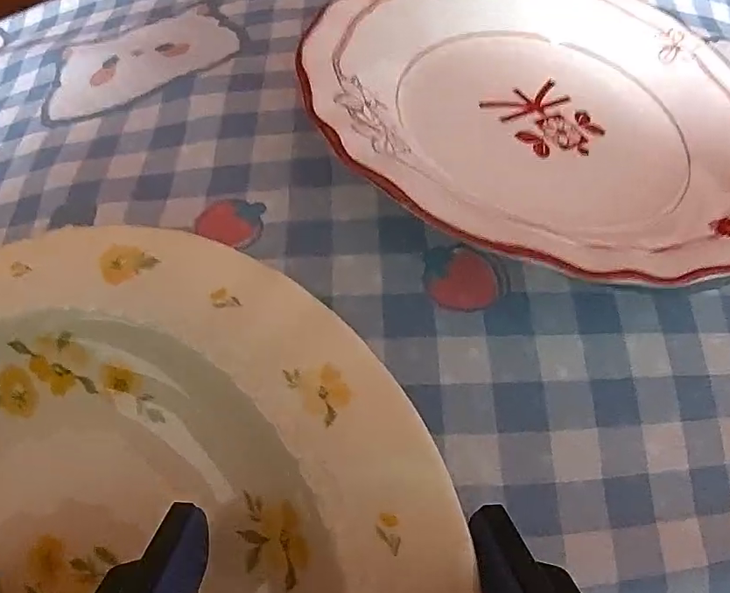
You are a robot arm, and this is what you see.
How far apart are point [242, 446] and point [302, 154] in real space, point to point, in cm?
11.5
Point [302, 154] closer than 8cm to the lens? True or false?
false
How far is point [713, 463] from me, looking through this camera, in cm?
13.1
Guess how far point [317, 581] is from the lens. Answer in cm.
9.5
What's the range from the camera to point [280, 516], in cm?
10.6
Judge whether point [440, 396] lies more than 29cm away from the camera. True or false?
false
